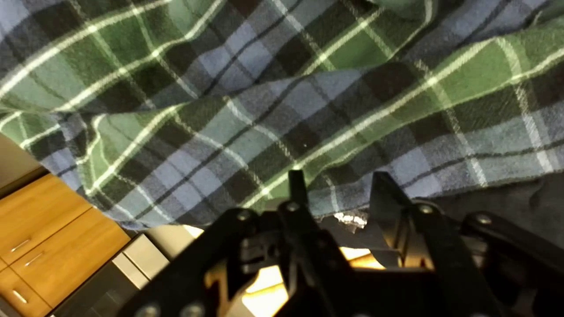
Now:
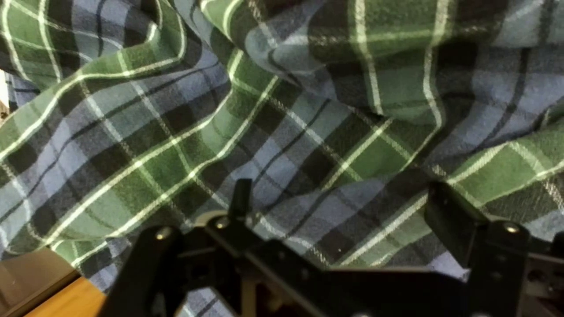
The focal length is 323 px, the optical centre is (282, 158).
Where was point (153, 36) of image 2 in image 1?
out of view
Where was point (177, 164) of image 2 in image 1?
[139, 38]
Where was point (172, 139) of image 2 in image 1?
[133, 8]
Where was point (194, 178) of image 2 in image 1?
[158, 58]
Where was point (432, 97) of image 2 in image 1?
out of view
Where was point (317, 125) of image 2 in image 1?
[299, 11]
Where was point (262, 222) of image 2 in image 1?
[229, 105]
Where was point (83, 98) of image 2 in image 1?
out of view
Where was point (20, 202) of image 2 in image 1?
out of view
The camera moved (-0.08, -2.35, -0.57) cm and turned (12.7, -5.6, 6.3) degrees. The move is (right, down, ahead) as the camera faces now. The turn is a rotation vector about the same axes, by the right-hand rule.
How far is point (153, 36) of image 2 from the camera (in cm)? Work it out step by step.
Same point in image 1: out of view, so can't triangulate
Estimated depth ≈ 25.0 cm
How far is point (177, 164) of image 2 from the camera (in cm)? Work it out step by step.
Same point in image 1: (139, 38)
Lens distortion: small
Without the rotation = (139, 38) rotated by (-12.7, 5.6, -6.3) degrees = (174, 130)
Disparity in y = 130 − 164 = -34 px
Pixels from centre = 130 − 158 = -28 px
Depth = (focal length × move down − pixels from centre × move ahead) / disparity = (323 × (-2.35) − (-28) × (-0.57)) / (-34) = (-759.05 − 15.96) / (-34) = -775.01 / (-34) = 22.8 cm
